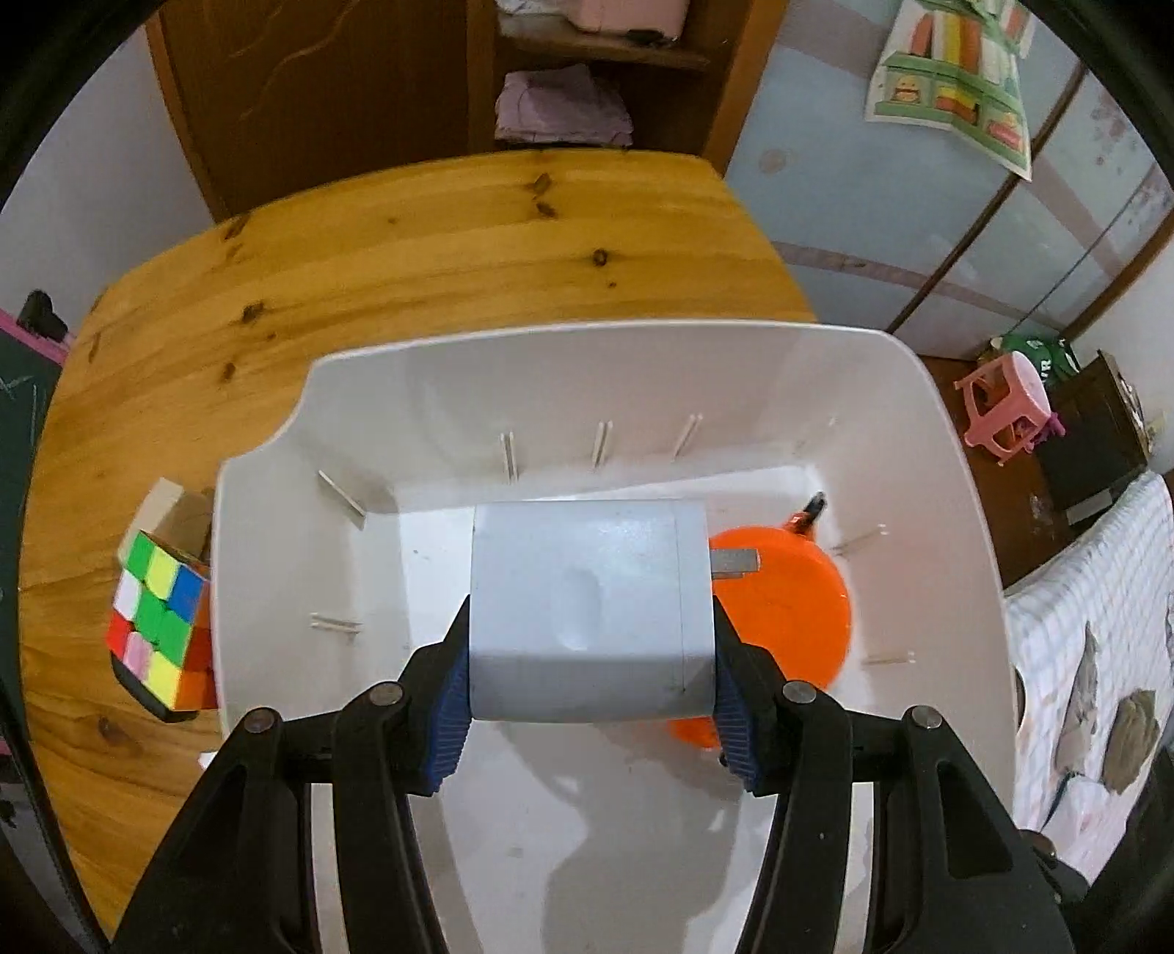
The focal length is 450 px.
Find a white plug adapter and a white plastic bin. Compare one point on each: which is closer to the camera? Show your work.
White plug adapter: pixel (588, 610), depth ≈ 9.1 cm
White plastic bin: pixel (969, 529), depth ≈ 12.2 cm
Comparison: 9.1 < 12.2
Answer: white plug adapter
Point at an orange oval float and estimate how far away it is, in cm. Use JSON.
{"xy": [793, 588], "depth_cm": 14.0}
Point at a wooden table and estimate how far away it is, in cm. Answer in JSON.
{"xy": [367, 243], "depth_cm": 24.7}
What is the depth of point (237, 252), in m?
0.24
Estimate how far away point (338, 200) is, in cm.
26.5
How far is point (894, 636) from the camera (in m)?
0.16
